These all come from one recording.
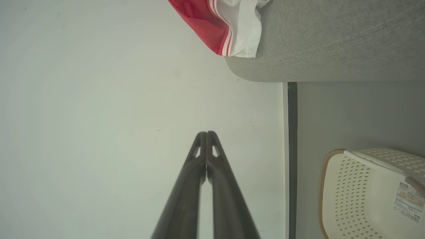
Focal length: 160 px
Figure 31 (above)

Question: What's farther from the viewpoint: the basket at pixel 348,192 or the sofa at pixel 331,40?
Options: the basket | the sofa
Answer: the basket

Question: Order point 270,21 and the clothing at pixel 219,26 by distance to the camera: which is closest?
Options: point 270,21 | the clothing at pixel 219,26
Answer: point 270,21

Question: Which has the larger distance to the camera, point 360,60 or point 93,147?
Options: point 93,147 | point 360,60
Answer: point 93,147

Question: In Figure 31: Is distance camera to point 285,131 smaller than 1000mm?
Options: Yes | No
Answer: Yes

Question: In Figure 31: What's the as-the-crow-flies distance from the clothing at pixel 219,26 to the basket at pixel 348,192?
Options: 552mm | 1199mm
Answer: 552mm

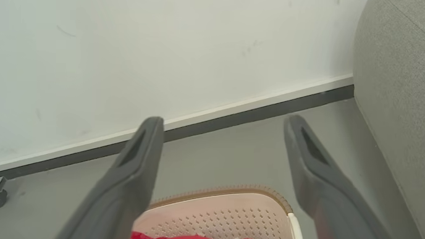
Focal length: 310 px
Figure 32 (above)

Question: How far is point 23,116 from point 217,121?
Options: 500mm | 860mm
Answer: 500mm

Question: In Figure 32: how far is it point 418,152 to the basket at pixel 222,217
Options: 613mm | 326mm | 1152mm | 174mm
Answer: 326mm

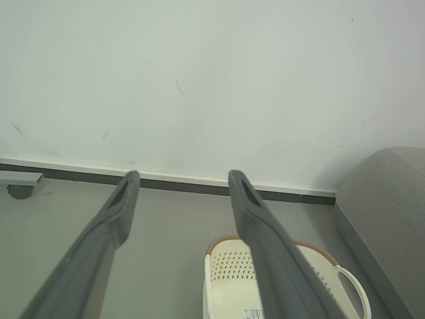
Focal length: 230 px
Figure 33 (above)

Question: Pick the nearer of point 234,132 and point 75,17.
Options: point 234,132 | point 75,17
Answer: point 75,17

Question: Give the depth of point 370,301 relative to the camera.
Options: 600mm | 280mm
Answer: 600mm

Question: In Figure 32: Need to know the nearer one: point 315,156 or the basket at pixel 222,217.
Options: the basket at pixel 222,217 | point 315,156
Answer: point 315,156

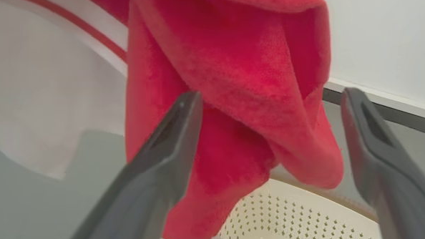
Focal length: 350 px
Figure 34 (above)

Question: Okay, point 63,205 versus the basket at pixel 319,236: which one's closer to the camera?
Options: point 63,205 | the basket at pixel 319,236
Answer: the basket at pixel 319,236

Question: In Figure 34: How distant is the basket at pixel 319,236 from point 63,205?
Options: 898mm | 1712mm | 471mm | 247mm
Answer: 471mm

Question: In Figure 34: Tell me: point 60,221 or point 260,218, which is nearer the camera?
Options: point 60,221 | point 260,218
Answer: point 260,218

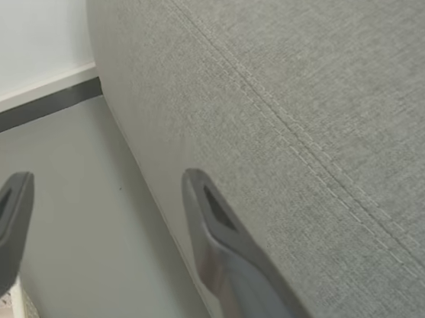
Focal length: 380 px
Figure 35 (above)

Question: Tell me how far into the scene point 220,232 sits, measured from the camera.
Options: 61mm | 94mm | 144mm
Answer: 94mm

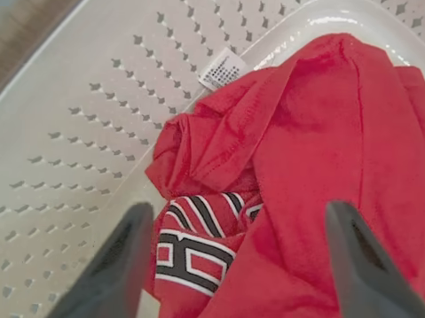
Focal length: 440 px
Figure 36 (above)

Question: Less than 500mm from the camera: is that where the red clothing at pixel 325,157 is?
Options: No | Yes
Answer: Yes

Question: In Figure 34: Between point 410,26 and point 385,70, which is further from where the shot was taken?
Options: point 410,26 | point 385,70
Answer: point 385,70

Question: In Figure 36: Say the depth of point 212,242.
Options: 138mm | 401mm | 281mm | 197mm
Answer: 197mm

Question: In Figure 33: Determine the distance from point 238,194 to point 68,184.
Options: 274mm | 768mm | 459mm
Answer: 768mm

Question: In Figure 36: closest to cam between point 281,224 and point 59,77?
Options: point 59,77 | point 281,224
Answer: point 59,77

